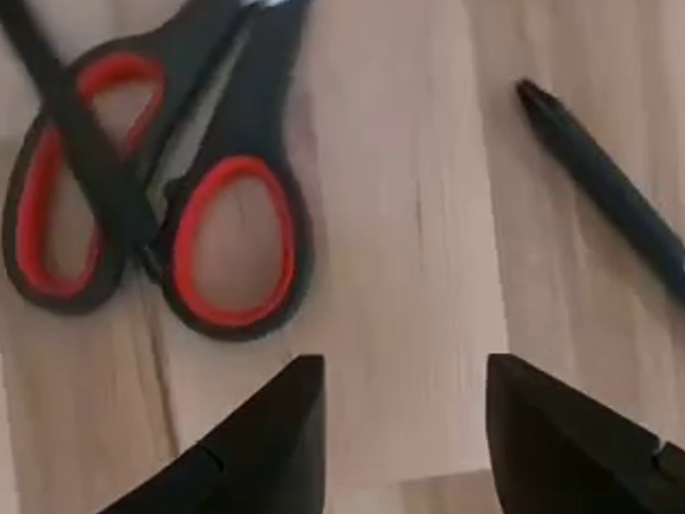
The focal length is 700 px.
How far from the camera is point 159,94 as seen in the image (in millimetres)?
179

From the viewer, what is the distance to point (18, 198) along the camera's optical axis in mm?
178

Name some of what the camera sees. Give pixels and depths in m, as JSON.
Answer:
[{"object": "scissors", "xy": [165, 194], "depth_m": 0.181}]

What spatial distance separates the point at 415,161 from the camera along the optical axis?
186 mm

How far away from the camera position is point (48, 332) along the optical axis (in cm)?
18.2

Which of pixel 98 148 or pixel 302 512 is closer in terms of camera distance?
pixel 302 512

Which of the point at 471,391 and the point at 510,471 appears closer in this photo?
the point at 510,471

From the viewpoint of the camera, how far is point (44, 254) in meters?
0.182

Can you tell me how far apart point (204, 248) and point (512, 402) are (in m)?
0.112

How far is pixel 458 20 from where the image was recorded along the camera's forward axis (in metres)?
0.187

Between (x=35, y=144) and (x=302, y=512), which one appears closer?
(x=302, y=512)

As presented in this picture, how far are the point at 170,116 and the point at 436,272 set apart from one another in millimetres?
80

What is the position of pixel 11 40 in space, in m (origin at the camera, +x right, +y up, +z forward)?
(-0.084, 0.055, 0.179)

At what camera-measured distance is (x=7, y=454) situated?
181mm

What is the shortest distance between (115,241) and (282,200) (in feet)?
0.138

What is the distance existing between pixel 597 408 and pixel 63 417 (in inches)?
5.67

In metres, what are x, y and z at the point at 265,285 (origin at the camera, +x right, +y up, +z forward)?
(-0.020, -0.007, 0.184)

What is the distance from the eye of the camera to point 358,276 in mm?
185
